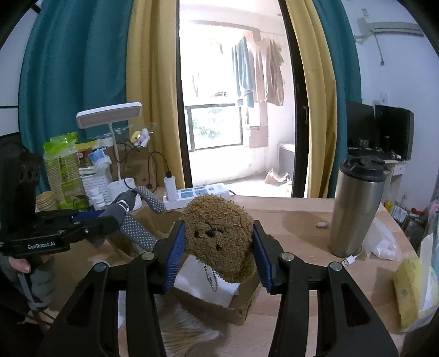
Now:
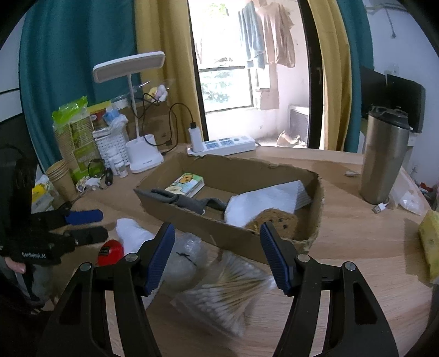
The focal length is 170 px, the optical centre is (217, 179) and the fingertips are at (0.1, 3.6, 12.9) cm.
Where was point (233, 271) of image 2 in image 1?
[178, 321]
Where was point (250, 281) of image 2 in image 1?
[192, 331]
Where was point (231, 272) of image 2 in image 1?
[176, 322]
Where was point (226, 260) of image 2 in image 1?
[175, 311]
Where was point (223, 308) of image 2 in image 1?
[167, 349]
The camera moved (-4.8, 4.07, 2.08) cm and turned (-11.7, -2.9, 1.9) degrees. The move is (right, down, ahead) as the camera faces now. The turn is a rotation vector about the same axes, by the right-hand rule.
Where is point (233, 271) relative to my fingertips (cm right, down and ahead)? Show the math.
Match in image 1: (178, 321)
Lens distortion: too large to triangulate
Estimated depth ≈ 15.4 cm
Right of the camera ≈ 1.7 cm
Down from the camera ≈ 9.3 cm
Offset = (right, down, depth) − fingertips = (1.7, 9.3, 15.4) − (0.1, 3.6, 12.9) = (1.6, 5.7, 2.5) cm
Between the fingers? no
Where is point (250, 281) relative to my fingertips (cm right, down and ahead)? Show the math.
Match in image 1: (192, 331)
Lens distortion: too large to triangulate
Estimated depth ≈ 14.1 cm
Right of the camera ≈ 3.3 cm
Down from the camera ≈ 9.9 cm
Offset = (right, down, depth) − fingertips = (3.3, 9.9, 14.1) − (0.1, 3.6, 12.9) = (3.2, 6.3, 1.2) cm
Between the fingers? no
